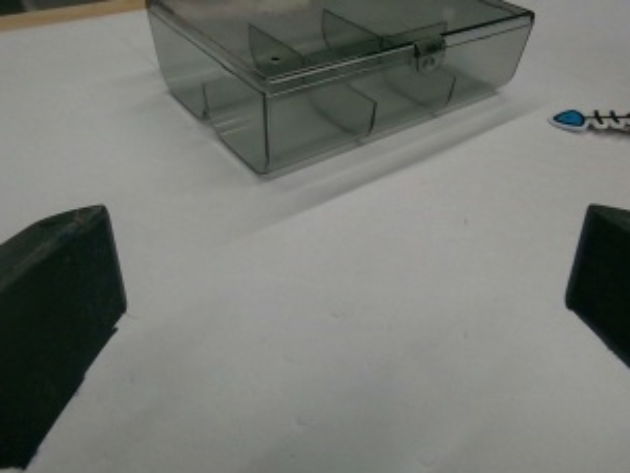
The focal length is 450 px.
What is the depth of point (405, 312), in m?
0.16
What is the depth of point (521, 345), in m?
0.16
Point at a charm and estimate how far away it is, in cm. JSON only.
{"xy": [602, 117], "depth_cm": 27.5}
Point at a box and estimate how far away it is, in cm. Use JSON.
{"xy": [340, 71], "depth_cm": 19.7}
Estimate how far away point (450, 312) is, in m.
0.17
